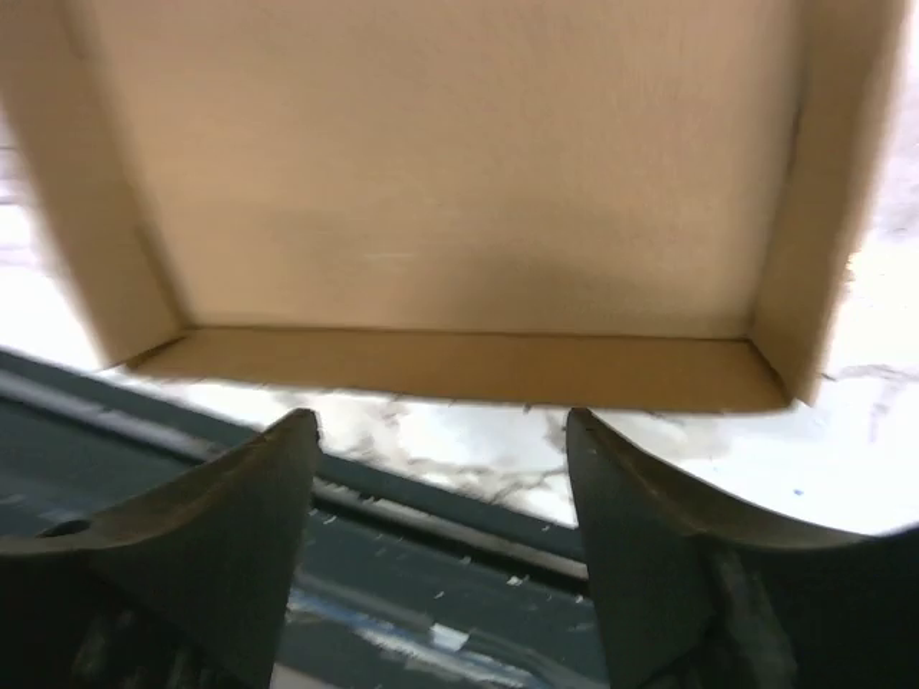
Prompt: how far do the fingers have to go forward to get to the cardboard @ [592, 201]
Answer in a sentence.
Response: Looking down the gripper's axis, the fingertips are behind the cardboard @ [592, 201] by 4.3 cm.

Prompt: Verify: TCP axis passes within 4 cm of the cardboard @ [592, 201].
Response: no

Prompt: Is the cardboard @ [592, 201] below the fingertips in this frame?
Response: No.

